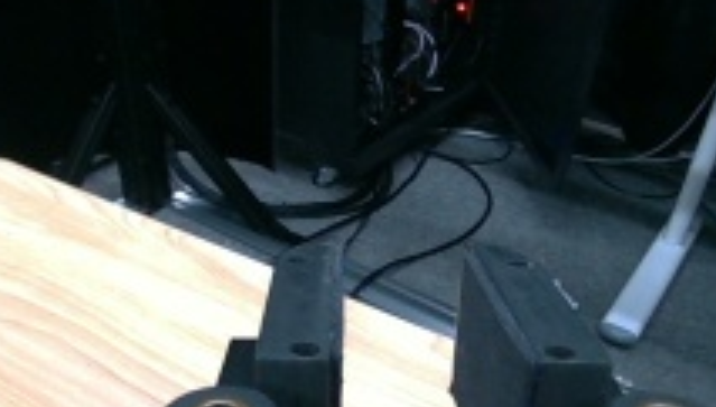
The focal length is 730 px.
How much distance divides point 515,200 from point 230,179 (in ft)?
2.453

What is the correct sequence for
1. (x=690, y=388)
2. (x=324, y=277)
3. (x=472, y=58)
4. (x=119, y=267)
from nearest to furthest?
(x=324, y=277), (x=119, y=267), (x=690, y=388), (x=472, y=58)

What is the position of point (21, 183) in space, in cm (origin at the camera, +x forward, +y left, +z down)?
(56.0, 25.9, -1.5)

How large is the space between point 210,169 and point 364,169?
0.474 m

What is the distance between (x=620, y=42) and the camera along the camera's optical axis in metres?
1.864

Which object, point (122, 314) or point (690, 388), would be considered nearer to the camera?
point (122, 314)

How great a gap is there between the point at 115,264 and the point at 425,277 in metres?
1.051

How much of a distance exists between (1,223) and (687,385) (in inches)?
44.96

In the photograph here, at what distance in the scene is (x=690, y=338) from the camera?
1.348 meters

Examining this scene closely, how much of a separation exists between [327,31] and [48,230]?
1.039 metres

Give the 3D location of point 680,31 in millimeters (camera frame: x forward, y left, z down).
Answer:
(1765, -752, -395)

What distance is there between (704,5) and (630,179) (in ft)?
1.382

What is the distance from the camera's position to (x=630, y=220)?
1680 mm

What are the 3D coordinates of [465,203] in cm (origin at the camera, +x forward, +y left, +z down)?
(172.7, -25.1, 0.3)

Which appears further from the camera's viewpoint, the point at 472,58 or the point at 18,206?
the point at 472,58

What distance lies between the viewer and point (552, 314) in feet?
0.261

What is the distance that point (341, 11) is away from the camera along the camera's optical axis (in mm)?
1444

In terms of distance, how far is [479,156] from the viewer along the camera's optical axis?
191.7 cm

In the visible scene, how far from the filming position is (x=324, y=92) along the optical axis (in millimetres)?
1546

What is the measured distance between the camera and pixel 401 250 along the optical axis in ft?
5.100

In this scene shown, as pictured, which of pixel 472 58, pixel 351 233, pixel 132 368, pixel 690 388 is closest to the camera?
pixel 132 368

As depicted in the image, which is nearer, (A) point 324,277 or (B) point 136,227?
(A) point 324,277

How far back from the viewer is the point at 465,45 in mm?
1963
